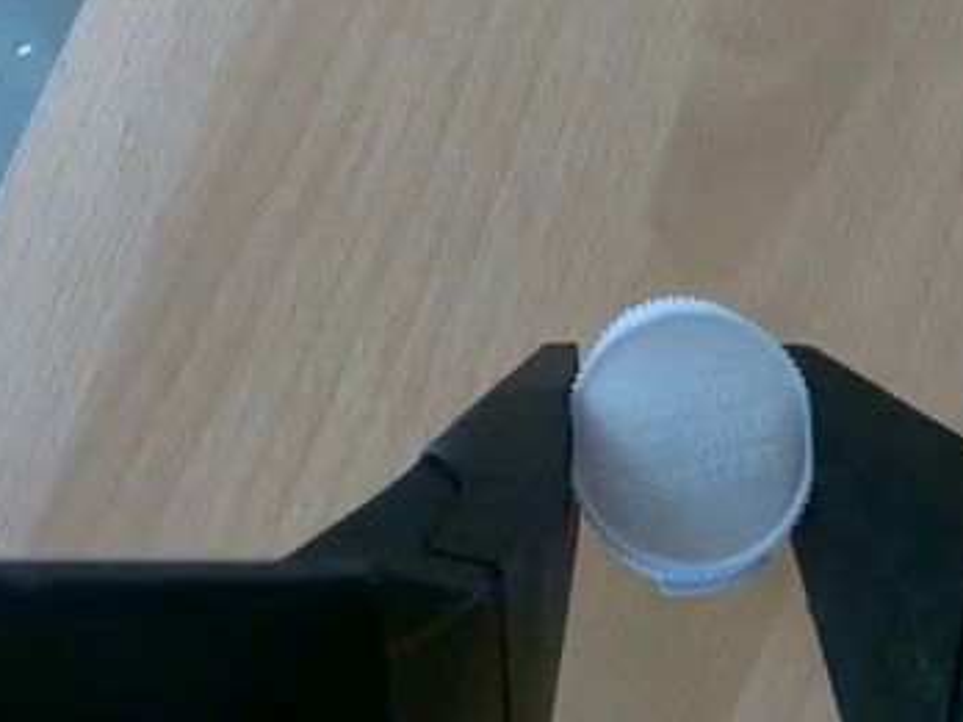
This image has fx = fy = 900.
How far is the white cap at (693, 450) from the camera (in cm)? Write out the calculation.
Actual size ≈ 2.9 cm
Opposite edges: (687, 296), (699, 592)
Apparent size = √((699 - 687)² + (592 - 296)²) = 296 px
Distance from the camera = focal length × actual size / apparent size = 900 × 2.9 / 296 = 8.8 cm
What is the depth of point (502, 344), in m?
0.153
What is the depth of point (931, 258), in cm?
15.3
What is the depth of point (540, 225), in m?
0.157
